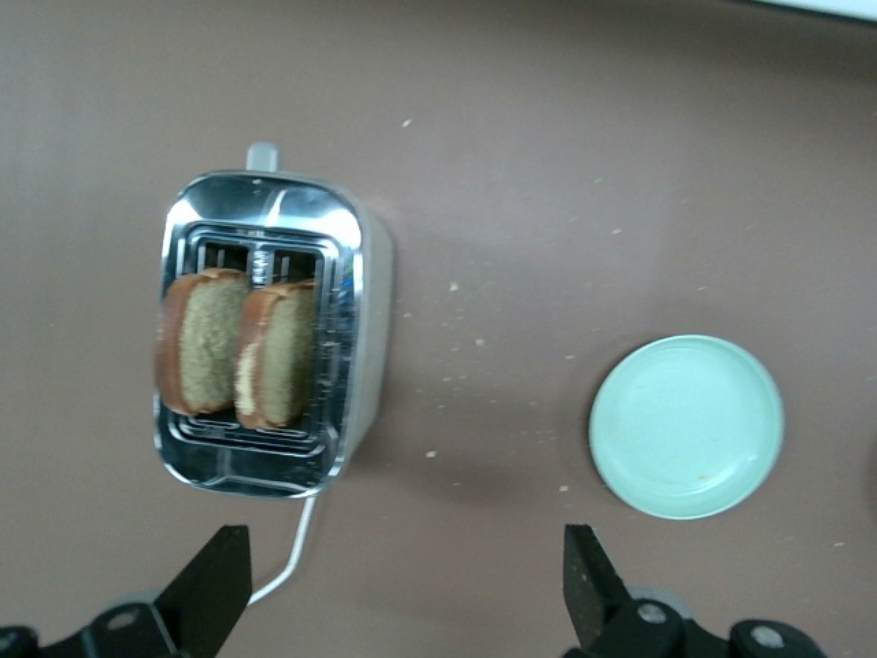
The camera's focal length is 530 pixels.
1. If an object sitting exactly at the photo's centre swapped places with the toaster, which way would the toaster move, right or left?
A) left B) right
B
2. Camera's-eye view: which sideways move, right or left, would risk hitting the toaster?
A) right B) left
B
